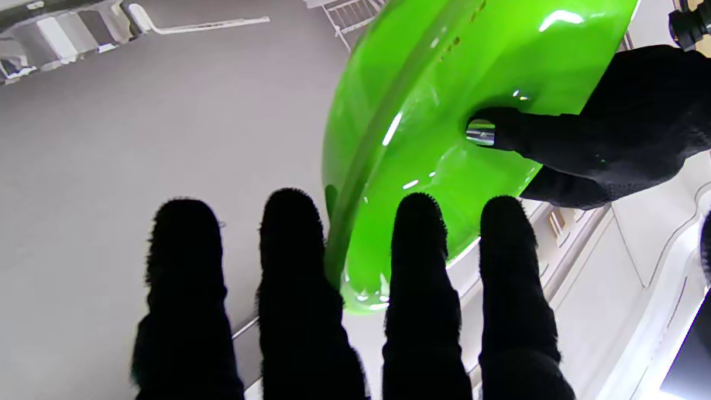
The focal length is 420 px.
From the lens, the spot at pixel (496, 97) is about 22.0 cm away.
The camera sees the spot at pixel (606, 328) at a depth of 83.8 cm.
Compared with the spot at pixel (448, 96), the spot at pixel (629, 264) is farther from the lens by 68.6 cm.
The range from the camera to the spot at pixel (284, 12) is 48.0 cm.
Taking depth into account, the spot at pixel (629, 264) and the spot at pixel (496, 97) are 88.1 cm apart.
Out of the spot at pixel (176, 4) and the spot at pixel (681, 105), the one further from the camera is the spot at pixel (176, 4).
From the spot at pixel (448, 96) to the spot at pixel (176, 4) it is 35.3 cm.
